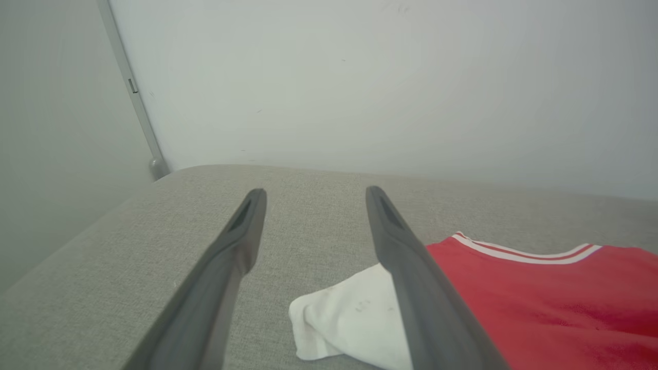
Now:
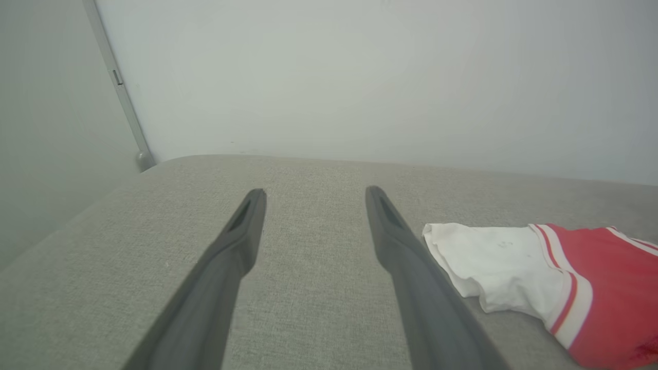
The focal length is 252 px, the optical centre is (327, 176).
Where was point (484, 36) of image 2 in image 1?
[503, 45]
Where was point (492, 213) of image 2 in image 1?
[513, 234]
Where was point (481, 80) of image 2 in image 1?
[499, 90]
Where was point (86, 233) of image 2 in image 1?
[96, 246]
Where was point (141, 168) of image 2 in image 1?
[154, 176]
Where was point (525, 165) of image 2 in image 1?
[545, 178]
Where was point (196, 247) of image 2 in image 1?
hidden
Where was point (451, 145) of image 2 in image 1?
[466, 157]
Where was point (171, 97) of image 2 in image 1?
[185, 106]
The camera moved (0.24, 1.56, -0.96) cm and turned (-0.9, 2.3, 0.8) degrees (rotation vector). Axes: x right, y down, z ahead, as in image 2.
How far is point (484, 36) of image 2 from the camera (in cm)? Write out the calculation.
Match in image 1: (503, 45)
Lens distortion: small
Corrected for the turn = (503, 45) rotated by (0.9, -2.3, -0.8) degrees = (488, 41)
Shift in y = 41 - 36 = 5 px, too small to triangulate
Estimated depth: about 47.5 cm
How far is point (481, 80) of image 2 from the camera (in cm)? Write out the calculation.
Match in image 1: (499, 90)
Lens distortion: small
Corrected for the turn = (499, 90) rotated by (0.9, -2.3, -0.8) degrees = (484, 86)
Shift in y = 86 - 80 = 6 px, too small to triangulate
Estimated depth: about 51.3 cm
